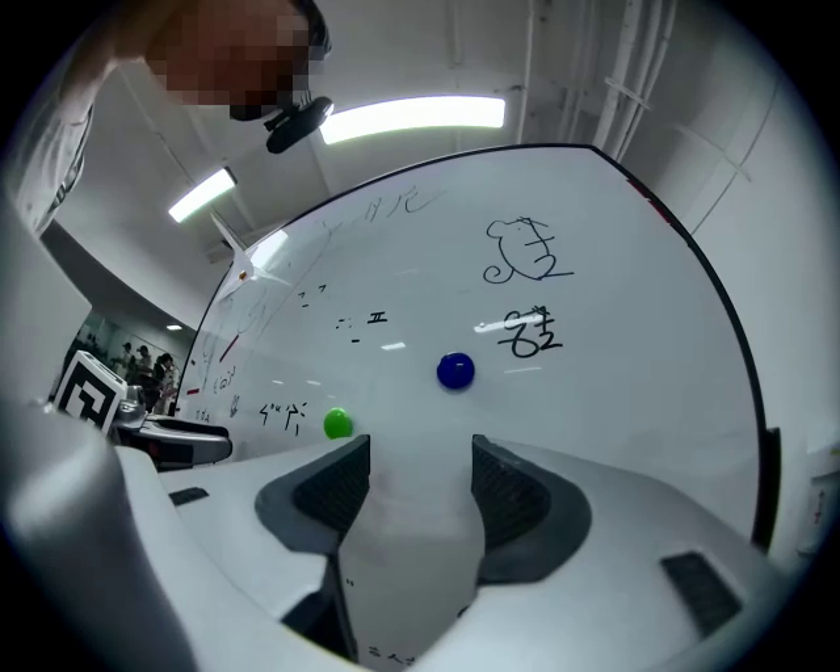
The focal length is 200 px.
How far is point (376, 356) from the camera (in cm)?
18.9
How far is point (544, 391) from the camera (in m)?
0.13
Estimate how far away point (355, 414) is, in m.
0.17
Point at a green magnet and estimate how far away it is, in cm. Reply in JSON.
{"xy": [336, 423], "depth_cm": 16.3}
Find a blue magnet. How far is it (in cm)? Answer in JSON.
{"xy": [456, 369], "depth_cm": 15.2}
